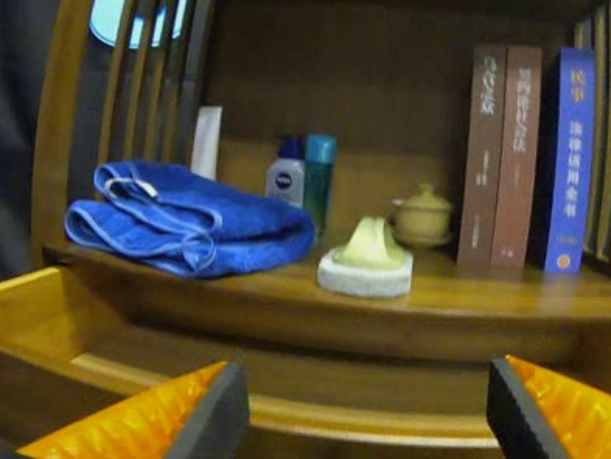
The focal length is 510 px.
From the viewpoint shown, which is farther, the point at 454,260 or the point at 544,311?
the point at 454,260

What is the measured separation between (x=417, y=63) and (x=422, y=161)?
156 millimetres

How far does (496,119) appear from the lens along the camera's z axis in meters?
0.488

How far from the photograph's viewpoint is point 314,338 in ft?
1.649

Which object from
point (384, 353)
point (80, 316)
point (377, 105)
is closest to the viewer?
point (80, 316)

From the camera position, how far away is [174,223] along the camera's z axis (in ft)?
1.347

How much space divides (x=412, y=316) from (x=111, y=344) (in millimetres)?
293

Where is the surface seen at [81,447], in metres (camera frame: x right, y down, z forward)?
(-0.051, 0.057, 0.096)

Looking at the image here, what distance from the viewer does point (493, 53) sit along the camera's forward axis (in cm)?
47.7

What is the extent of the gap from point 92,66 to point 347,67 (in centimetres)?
64.8

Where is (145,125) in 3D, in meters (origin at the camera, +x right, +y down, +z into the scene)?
(-0.183, -0.128, 0.544)

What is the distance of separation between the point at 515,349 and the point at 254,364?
0.831 ft

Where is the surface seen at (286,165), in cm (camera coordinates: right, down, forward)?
(-2.4, -9.2, 64.3)

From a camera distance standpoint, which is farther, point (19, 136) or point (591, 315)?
point (19, 136)

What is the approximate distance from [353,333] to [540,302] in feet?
0.628

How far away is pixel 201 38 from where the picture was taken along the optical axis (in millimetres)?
652

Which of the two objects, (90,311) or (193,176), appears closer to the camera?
(90,311)

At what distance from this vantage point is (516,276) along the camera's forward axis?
0.464 meters

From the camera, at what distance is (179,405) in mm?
124

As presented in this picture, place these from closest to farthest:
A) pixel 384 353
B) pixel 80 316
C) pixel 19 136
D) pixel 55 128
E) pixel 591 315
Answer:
1. pixel 591 315
2. pixel 55 128
3. pixel 80 316
4. pixel 384 353
5. pixel 19 136

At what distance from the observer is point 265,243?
1.473 ft

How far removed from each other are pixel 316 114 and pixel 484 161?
10.62 inches

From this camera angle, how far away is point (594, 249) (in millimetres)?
514
